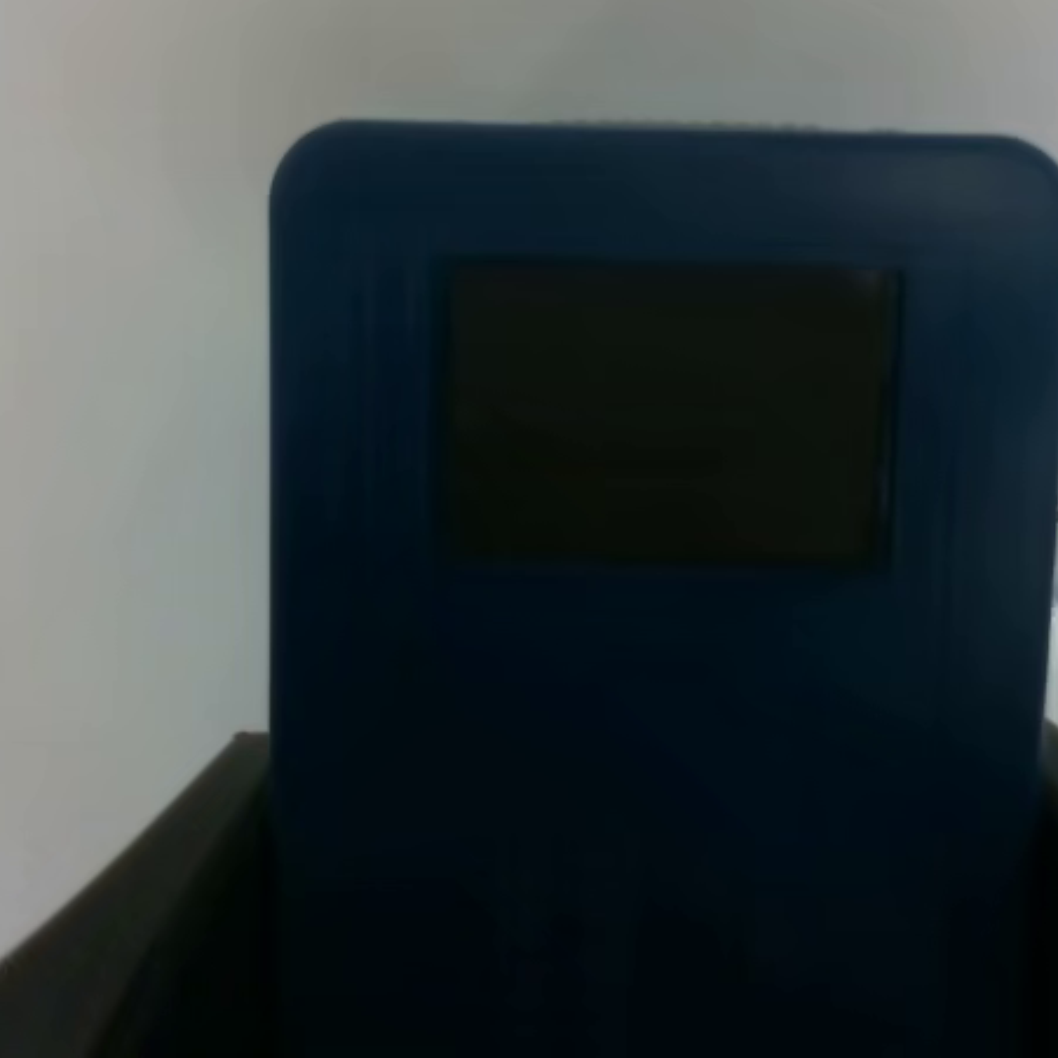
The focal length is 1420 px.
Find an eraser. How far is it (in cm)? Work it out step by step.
Position in the image: (665, 568)
Opposite edges: (271, 589), (1052, 592)
Apparent size = sqrt((1052 - 271)**2 + (592 - 589)**2) = 781 px
True size ~ 5.4 cm
Depth = focal length * true size / apparent size = 1420 * 5.4 / 781 = 9.8 cm
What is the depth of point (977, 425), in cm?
9.8
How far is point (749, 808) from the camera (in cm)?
9.8
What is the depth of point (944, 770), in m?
0.099
